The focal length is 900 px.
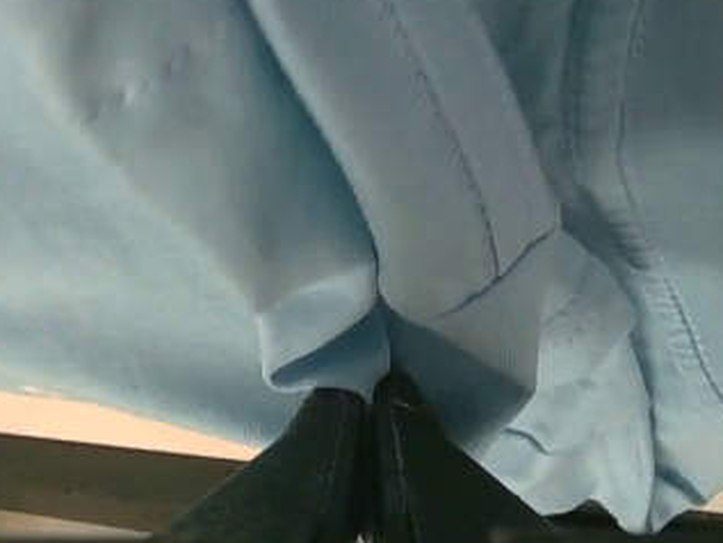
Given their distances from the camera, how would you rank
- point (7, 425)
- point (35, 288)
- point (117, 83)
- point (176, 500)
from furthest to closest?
point (176, 500)
point (7, 425)
point (35, 288)
point (117, 83)

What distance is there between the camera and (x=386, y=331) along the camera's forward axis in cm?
14.7

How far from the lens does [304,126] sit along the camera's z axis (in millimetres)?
137

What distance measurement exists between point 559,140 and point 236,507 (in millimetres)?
85

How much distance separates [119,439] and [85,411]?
0.085 feet

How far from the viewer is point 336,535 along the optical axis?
88mm

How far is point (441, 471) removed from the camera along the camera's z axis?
96 millimetres

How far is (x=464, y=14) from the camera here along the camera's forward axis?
11.5 cm

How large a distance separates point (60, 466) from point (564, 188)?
13.94 inches

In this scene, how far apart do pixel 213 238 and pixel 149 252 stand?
6.9cm

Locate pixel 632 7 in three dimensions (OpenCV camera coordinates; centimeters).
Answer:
(3.7, -3.6, 12.1)

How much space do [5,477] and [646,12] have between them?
0.453m

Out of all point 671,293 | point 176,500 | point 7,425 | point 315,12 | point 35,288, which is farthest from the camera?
point 176,500

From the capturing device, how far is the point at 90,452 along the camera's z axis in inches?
15.85

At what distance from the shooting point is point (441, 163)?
0.126 m

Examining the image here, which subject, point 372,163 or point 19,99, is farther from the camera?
point 19,99

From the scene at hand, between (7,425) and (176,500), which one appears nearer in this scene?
(7,425)

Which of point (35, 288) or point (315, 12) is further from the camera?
point (35, 288)

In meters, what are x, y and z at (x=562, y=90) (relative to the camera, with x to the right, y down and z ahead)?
(0.031, -0.028, 0.138)

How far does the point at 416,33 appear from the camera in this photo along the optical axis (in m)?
0.116

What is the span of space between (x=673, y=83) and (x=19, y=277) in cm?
18.1

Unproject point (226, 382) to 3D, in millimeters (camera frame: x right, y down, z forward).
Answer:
(-40, 33, 268)

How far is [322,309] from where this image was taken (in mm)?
151
